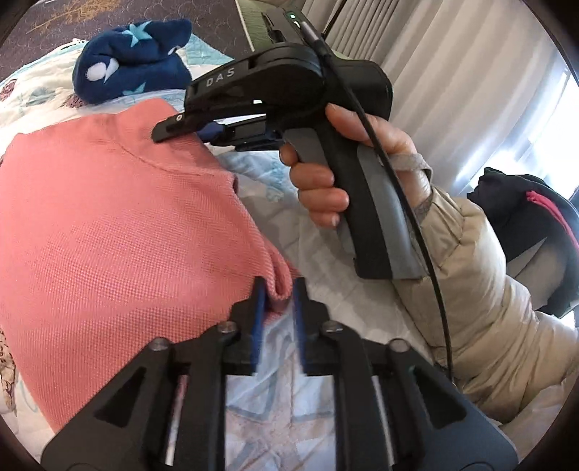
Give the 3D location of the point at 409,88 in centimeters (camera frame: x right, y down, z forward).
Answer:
(61.9, -66.6, 77.1)

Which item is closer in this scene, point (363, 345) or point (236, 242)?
point (363, 345)

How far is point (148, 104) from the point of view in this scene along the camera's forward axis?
166 mm

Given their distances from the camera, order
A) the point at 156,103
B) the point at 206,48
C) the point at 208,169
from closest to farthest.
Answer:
the point at 208,169, the point at 156,103, the point at 206,48

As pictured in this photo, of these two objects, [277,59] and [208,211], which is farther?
[208,211]

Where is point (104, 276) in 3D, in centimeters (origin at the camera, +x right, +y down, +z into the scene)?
(-8.8, 2.4, 8.5)

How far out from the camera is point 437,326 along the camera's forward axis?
143 millimetres

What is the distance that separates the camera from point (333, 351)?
0.224 feet

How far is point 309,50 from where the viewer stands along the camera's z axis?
0.288 feet

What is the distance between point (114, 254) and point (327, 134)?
0.454ft

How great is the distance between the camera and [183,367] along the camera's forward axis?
6.0cm

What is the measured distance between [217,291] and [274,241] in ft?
0.205

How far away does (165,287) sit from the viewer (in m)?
0.101

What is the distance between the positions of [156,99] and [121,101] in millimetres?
120

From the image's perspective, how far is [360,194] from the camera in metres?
0.120

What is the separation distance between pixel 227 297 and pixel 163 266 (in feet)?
0.129

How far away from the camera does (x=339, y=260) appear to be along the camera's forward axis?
17.7 cm

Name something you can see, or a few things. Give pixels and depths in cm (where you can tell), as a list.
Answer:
- coral-pink knit garment (119, 232): 10.3 cm
- beige padded sleeve (481, 290)
